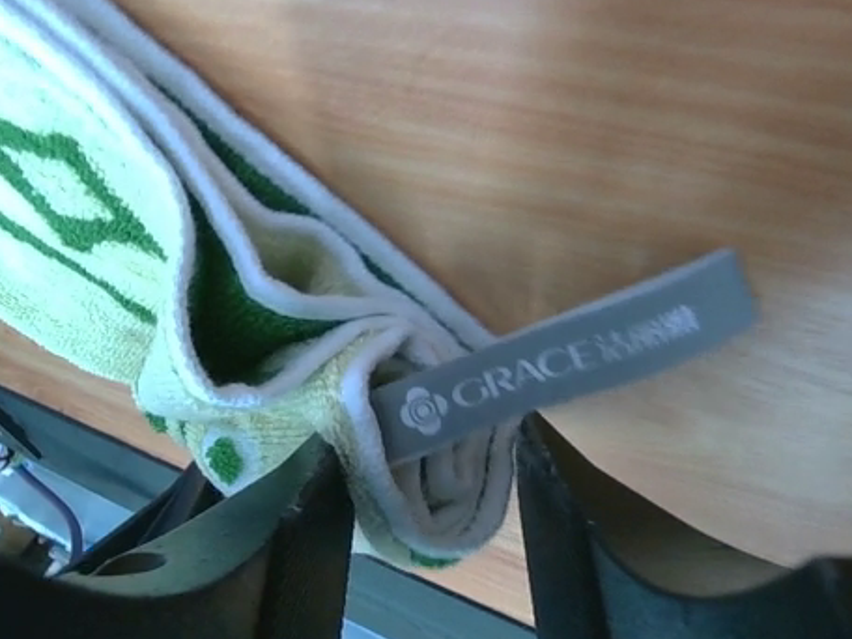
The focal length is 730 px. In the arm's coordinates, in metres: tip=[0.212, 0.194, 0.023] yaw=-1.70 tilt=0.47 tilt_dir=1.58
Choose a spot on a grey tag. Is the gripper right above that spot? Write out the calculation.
Grey tag: at (632, 335)
Spot straight below the gripper: (461, 383)
Offset right in the image ≈ 0.030 m
Offset up in the image ≈ 0.047 m
Image right, in the arm's axes = (cos(yaw), sin(yaw)) = (cos(-1.70), sin(-1.70)) = (-0.129, -0.992)
Image up, in the arm's axes = (-sin(yaw), cos(yaw)) = (0.992, -0.129)
Move = offset right * image right + offset up * image up = 0.030 * (-0.129, -0.992) + 0.047 * (0.992, -0.129) = (0.043, -0.036) m
Target = tip + move = (0.212, 0.194) + (0.043, -0.036) = (0.255, 0.158) m
Length of the move = sqrt(0.043^2 + (-0.036)^2) = 0.056 m
Lined up (within 0.02 m)? 0.056 >= 0.02, so no
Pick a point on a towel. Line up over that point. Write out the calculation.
Towel: at (47, 159)
Spot straight below the gripper: (461, 383)
Offset right in the image ≈ -0.076 m
Offset up in the image ≈ 0.045 m
Image right, in the arm's axes = (cos(yaw), sin(yaw)) = (cos(-1.70), sin(-1.70)) = (-0.129, -0.992)
Image up, in the arm's axes = (-sin(yaw), cos(yaw)) = (0.992, -0.129)
Move = offset right * image right + offset up * image up = -0.076 * (-0.129, -0.992) + 0.045 * (0.992, -0.129) = (0.054, 0.070) m
Target = tip + move = (0.212, 0.194) + (0.054, 0.070) = (0.266, 0.264) m
Length of the move = sqrt(0.054^2 + 0.070^2) = 0.088 m
Lined up already (within 0.02 m)? 0.088 >= 0.02, so no
